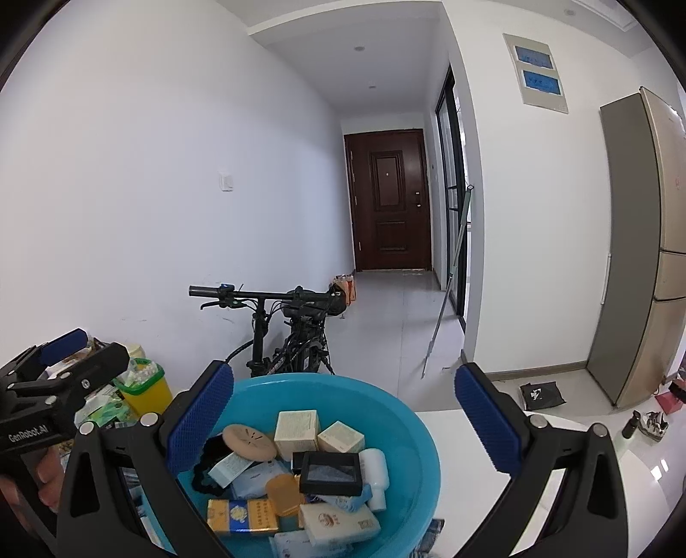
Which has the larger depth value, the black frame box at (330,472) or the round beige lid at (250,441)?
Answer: I think the round beige lid.
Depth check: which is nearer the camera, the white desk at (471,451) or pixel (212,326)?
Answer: The white desk at (471,451) is closer.
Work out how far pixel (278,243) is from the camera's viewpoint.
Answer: I'd estimate 69.6in.
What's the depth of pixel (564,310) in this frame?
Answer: That's 46.4in.
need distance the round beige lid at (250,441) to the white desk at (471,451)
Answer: roughly 12.7in
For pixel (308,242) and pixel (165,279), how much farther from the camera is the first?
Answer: Around 57.2in, I think.
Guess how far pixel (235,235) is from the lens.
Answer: 50.6in, roughly.
